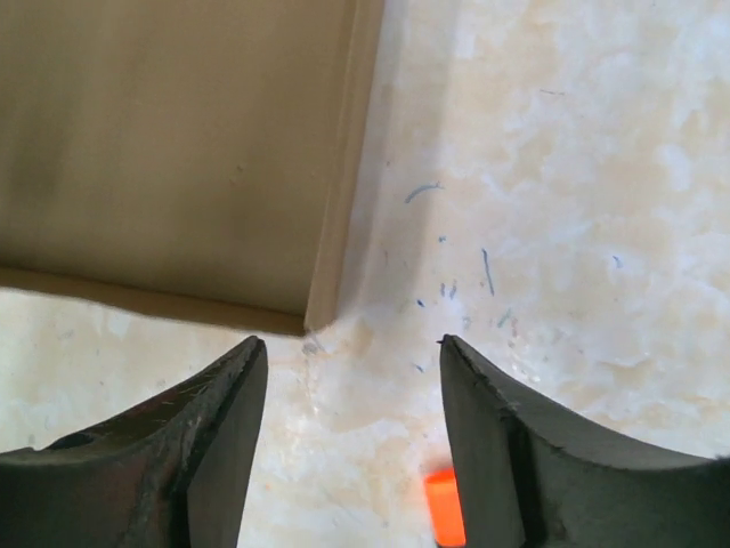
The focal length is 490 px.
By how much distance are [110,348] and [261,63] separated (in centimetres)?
18.0

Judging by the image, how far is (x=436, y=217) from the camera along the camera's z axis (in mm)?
262

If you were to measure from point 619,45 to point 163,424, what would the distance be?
0.282m

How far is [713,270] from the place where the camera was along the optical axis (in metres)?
0.250

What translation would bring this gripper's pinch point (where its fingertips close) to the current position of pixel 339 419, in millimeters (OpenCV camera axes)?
(-10, 56, 114)

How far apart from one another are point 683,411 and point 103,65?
0.366 m

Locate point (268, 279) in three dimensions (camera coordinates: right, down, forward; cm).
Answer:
(-5.2, 0.3, 26.8)

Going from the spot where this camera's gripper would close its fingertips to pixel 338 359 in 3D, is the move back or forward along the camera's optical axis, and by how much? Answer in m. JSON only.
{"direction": "forward", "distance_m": 0.115}

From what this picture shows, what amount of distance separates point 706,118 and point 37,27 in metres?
0.373

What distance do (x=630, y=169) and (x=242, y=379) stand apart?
23.1cm

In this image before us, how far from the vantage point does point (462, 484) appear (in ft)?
0.385

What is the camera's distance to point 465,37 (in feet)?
0.863

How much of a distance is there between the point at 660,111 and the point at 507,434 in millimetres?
242

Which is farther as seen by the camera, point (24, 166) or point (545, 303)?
point (24, 166)

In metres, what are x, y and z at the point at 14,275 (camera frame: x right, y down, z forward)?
(-0.193, 0.001, 0.269)

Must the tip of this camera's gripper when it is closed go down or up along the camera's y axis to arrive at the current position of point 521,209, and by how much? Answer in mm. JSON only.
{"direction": "up", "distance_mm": 55}

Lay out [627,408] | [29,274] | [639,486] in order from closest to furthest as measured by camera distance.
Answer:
[639,486]
[627,408]
[29,274]

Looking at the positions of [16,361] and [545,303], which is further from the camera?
[16,361]

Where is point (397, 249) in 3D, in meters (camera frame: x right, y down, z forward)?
(0.017, -0.013, 0.263)

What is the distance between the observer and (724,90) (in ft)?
0.825

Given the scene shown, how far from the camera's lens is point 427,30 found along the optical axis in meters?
0.265

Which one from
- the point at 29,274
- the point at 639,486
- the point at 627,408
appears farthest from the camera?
the point at 29,274

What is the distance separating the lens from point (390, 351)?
26.2 cm

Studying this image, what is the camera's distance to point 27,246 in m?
0.280

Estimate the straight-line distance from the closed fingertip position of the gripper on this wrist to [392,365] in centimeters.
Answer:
11.8

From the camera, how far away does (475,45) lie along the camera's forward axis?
26.3 centimetres

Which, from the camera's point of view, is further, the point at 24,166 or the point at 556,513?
the point at 24,166
